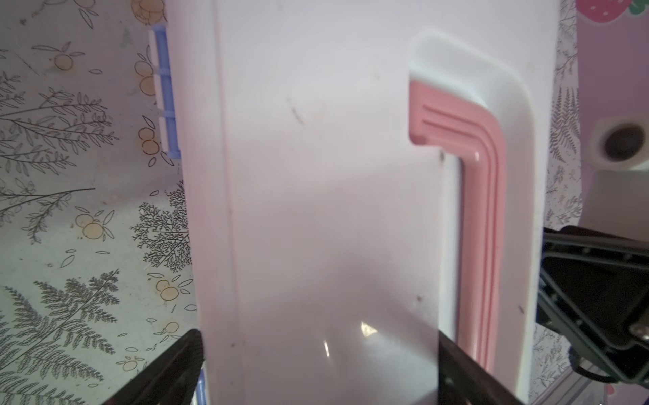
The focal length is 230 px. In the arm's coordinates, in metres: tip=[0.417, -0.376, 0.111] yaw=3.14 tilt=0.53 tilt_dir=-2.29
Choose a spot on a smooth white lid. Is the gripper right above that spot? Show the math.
Smooth white lid: pixel (316, 175)
Where the gripper would land: (269, 267)
Error right in the picture ≈ -0.010 m (as if seen from straight overhead; perspective puts the point's pixel right of the landing spot)
Error up in the picture ≈ 0.062 m
Picture right, in the arm's axes = (cos(yaw), sin(yaw)) = (cos(3.14), sin(3.14)) = (-1.000, 0.002)
Picture up, in the arm's axes = (-sin(yaw), cos(yaw)) = (-0.002, -1.000)
Move = error right * picture right + error up * picture up = -0.010 * (-1.000, 0.002) + 0.062 * (-0.002, -1.000) = (0.010, -0.062) m
Target = tip + move = (0.417, -0.376) + (0.010, -0.062) = (0.427, -0.438) m
Distance to move = sqrt(0.010^2 + (-0.062)^2) = 0.063 m
Lined up (within 0.02 m)? 0.063 >= 0.02, so no
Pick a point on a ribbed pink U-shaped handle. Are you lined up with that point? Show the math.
Ribbed pink U-shaped handle: pixel (481, 210)
Where the gripper would land: (269, 267)
Error right in the picture ≈ 0.057 m
Error up in the picture ≈ 0.051 m
Picture right, in the arm's axes = (cos(yaw), sin(yaw)) = (cos(3.14), sin(3.14)) = (-1.000, 0.002)
Picture up, in the arm's axes = (-sin(yaw), cos(yaw)) = (-0.002, -1.000)
Move = error right * picture right + error up * picture up = 0.057 * (-1.000, 0.002) + 0.051 * (-0.002, -1.000) = (-0.057, -0.051) m
Target = tip + move = (0.417, -0.376) + (-0.057, -0.051) = (0.360, -0.427) m
Distance to move = sqrt((-0.057)^2 + (-0.051)^2) = 0.076 m
Lined up (within 0.02 m)? 0.076 >= 0.02, so no
